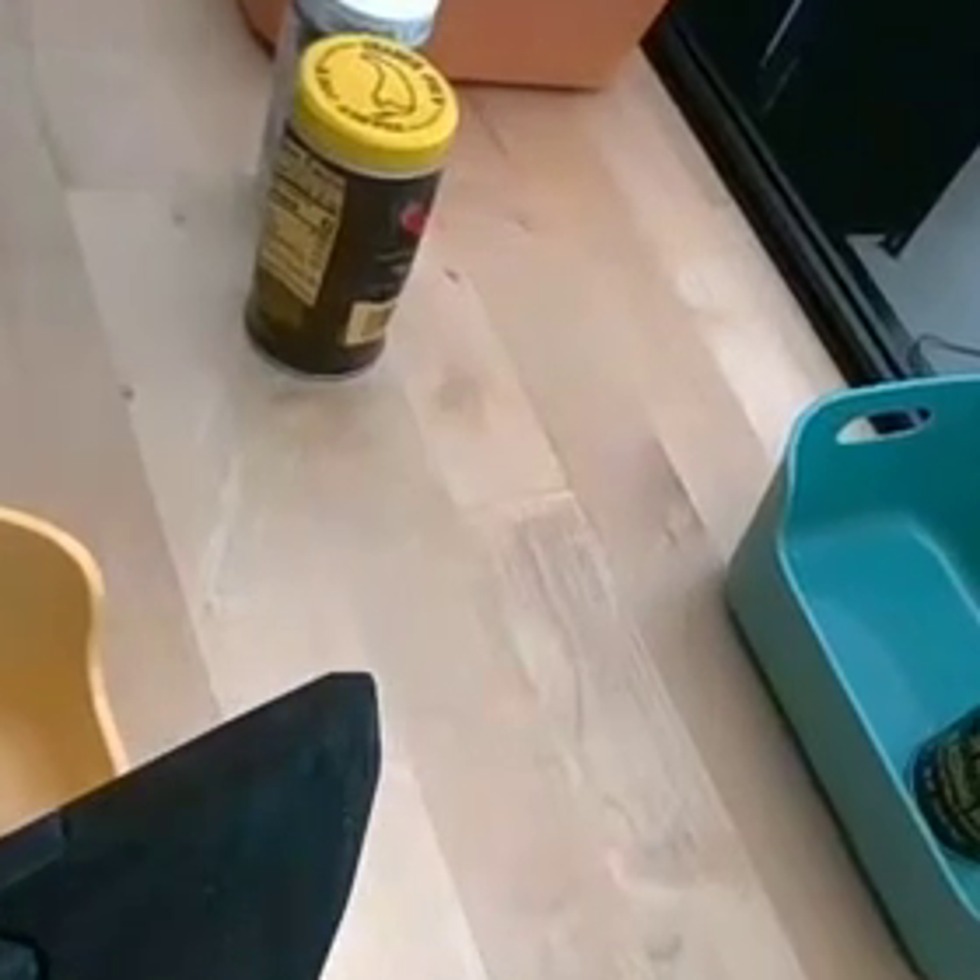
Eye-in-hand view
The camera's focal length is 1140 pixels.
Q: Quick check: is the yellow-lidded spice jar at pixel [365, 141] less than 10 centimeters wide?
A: Yes.
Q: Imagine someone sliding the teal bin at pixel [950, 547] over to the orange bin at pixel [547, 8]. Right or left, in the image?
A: Left.
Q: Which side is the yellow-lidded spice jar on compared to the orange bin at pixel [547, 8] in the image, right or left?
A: Left.
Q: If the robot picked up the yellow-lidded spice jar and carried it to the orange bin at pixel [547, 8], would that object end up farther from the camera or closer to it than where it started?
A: Farther.
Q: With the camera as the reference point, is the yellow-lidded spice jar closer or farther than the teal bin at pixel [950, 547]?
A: Closer.
